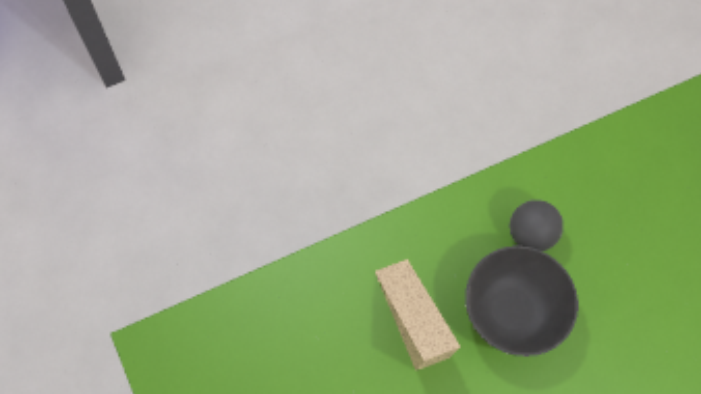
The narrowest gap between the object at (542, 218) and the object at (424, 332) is 0.131 meters.
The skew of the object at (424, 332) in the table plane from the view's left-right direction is 68°.
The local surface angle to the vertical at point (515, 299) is 89°.
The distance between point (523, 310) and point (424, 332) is 0.152 meters.
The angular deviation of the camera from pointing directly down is 20°.
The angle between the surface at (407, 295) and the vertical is 60°.
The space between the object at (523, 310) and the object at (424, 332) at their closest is 0.030 meters.
